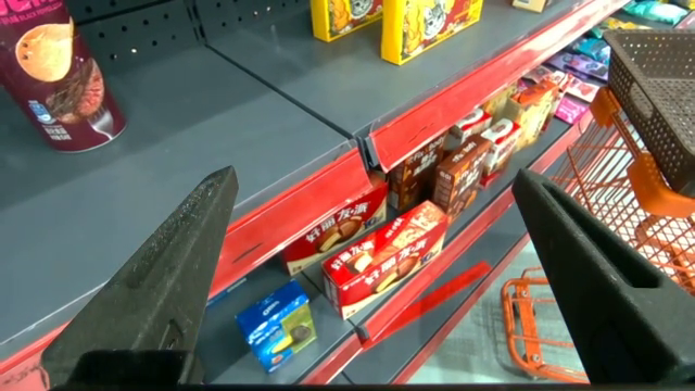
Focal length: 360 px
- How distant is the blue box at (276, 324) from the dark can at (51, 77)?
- 36.1 centimetres
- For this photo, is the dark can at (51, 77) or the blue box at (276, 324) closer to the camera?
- the dark can
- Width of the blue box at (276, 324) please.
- 9.1 centimetres
